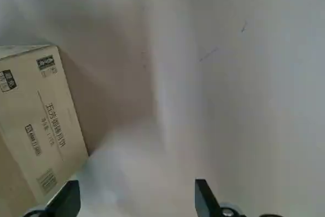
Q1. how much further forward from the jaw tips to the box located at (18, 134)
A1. 10.8 in along the approach axis.

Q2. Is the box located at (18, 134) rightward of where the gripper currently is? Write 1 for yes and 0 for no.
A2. 0

